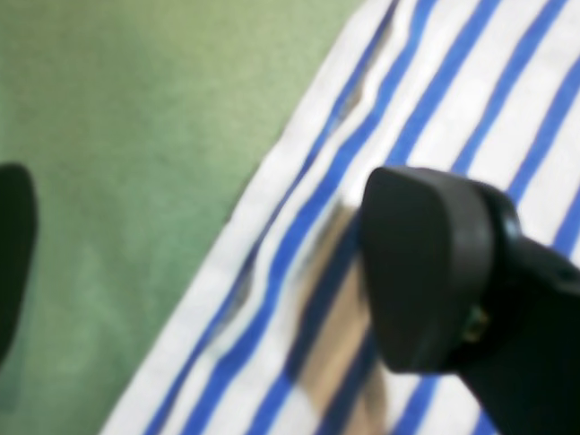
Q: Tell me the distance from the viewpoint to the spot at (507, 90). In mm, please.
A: about 151 mm
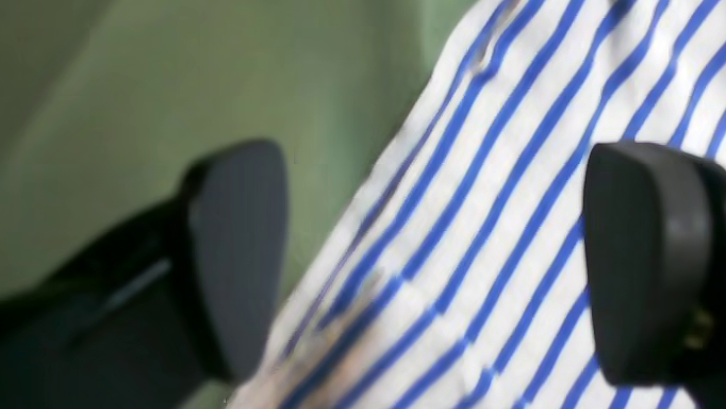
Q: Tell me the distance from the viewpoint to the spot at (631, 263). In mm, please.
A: about 82 mm
